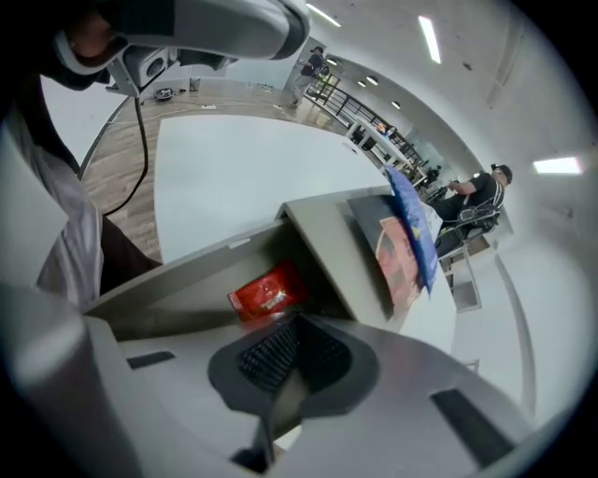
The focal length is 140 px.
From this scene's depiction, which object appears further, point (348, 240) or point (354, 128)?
point (354, 128)

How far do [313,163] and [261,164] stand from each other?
0.11 metres

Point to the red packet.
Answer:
[266,292]

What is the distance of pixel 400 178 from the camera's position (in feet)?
0.33

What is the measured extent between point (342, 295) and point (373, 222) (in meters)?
0.06

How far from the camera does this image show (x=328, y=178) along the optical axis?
250 millimetres

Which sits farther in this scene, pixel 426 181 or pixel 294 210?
pixel 426 181

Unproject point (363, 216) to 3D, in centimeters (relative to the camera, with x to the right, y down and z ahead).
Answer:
(4.6, -1.9, 9.7)

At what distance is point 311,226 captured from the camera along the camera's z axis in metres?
0.08

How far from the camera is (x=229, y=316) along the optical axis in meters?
0.09

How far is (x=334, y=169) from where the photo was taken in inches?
11.05

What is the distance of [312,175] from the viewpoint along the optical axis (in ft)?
0.76

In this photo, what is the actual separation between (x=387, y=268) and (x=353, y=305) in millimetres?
35

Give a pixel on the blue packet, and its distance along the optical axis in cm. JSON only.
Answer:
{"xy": [411, 219], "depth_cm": 9.3}

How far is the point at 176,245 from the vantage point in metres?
0.10

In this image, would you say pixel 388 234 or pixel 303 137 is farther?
pixel 303 137

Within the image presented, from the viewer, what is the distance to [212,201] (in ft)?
0.43

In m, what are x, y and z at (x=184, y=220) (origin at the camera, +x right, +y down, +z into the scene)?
(-0.109, -0.020, 0.110)

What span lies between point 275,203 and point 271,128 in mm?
220
